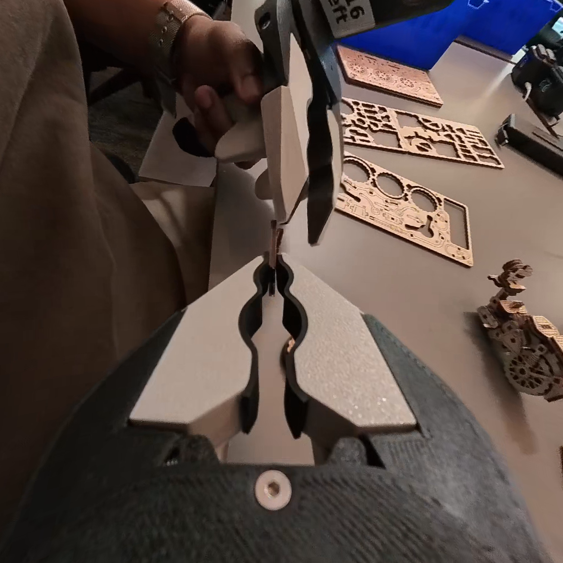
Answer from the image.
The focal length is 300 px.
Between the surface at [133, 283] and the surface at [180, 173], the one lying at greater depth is the surface at [180, 173].
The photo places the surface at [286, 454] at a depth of 173mm.
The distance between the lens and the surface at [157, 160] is 898mm.
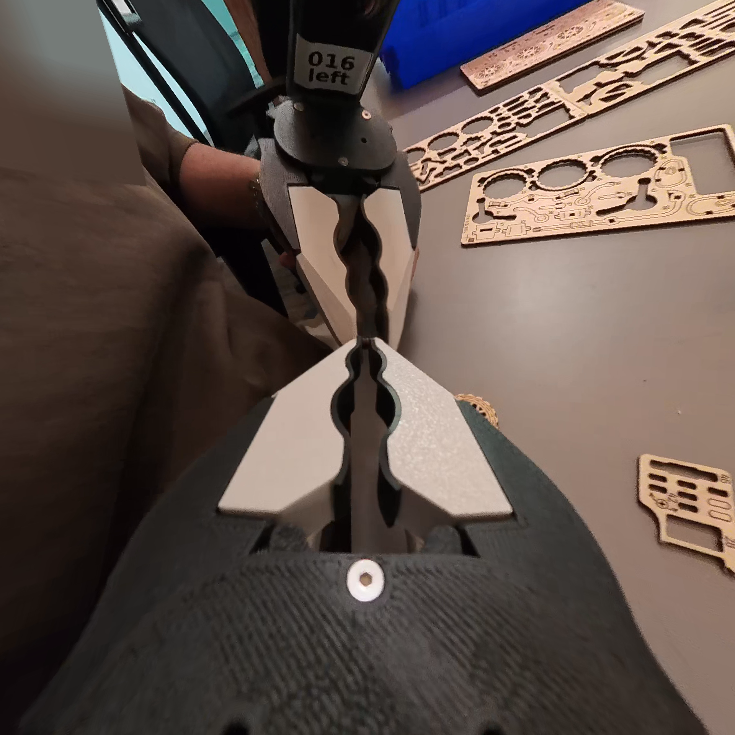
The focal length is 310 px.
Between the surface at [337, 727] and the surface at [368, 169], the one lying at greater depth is the surface at [368, 169].
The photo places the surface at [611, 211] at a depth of 213mm.
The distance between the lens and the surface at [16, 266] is 135mm.
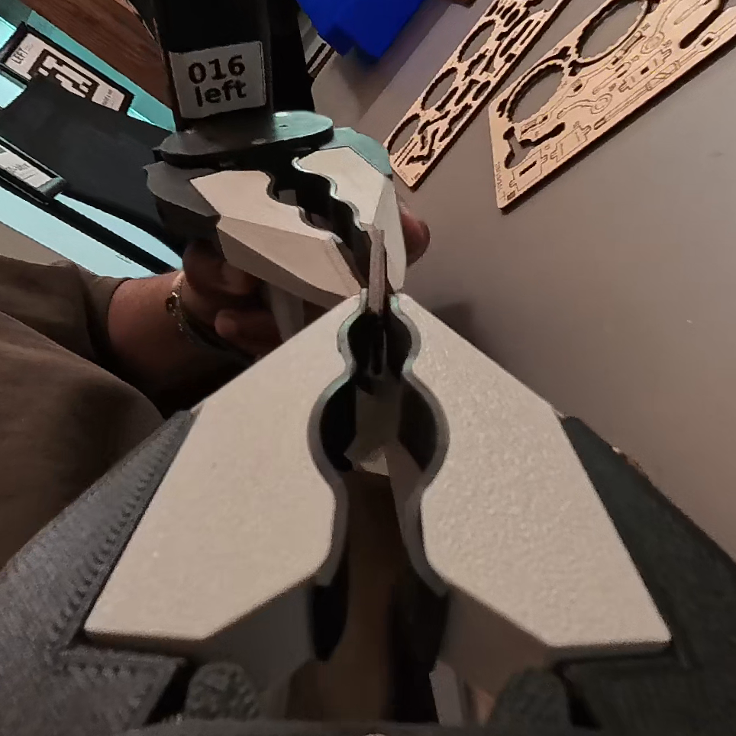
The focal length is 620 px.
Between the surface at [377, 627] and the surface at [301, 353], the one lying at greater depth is the surface at [377, 627].
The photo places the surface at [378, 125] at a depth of 470mm.
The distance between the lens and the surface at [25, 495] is 240mm.
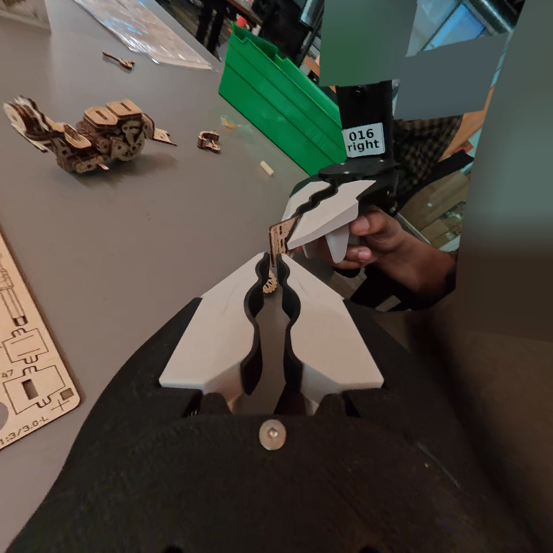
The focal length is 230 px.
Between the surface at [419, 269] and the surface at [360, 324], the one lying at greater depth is the surface at [419, 269].
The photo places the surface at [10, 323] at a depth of 116mm.
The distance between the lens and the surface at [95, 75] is 274mm.
